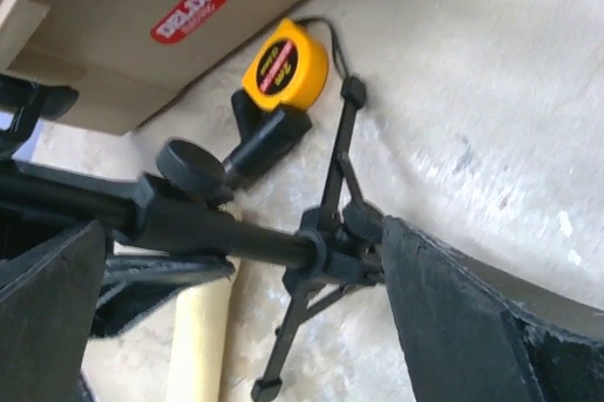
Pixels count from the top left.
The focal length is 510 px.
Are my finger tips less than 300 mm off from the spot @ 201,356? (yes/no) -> Yes
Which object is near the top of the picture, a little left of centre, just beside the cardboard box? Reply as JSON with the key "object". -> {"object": "yellow tape measure"}
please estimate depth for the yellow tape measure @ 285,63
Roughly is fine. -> 331 mm
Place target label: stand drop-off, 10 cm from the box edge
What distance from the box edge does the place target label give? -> The label gives a distance of 10 cm from the box edge.
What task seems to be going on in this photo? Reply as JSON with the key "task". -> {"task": "gripping or handling a black stand with folding legs"}
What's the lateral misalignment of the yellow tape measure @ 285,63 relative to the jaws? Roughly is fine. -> 29 mm right
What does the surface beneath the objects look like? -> Pale, mottled, worn surface
